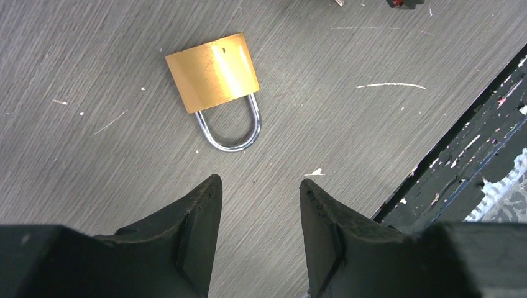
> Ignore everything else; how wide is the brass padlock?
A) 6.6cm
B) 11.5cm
A) 6.6cm
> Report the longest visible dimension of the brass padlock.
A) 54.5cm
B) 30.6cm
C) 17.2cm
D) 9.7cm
D) 9.7cm
